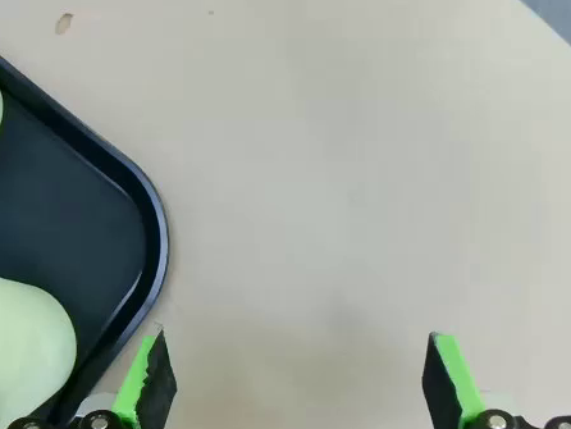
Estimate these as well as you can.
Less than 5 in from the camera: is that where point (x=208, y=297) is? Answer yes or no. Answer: No
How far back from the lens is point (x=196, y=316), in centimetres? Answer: 21.8 cm
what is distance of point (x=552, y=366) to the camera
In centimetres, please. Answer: 23.2 cm
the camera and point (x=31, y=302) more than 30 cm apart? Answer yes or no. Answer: No
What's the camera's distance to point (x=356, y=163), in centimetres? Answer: 24.0 cm
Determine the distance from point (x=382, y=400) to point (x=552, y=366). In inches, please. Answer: 4.2 in
